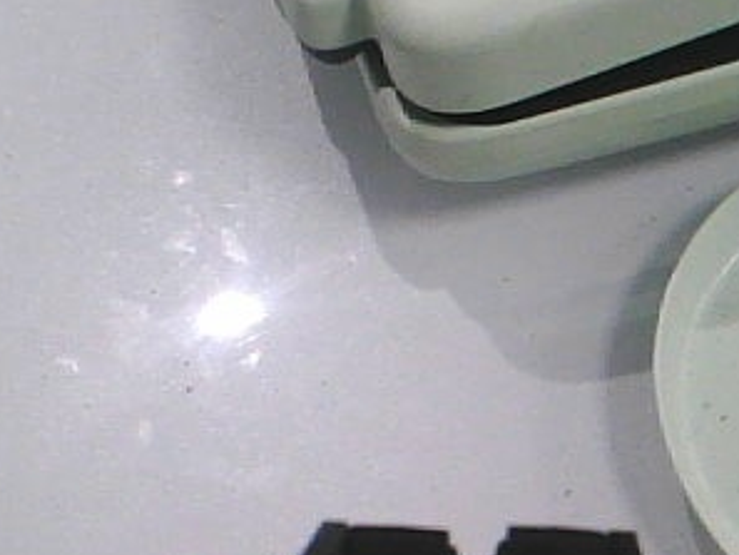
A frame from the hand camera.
What's the distance from my viewpoint to the spot at pixel (471, 481)?
1: 8.0 in 2: 4.4 in 3: 14.6 in
3
How far apart are the spot at pixel (317, 401) and the spot at pixel (471, 481) in real space, point to point?
1: 0.6 in 2: 2.2 in 3: 1.2 in
2
between the spot at pixel (384, 479) and the spot at pixel (65, 212) which is further from camera
1: the spot at pixel (384, 479) 2: the spot at pixel (65, 212)
2
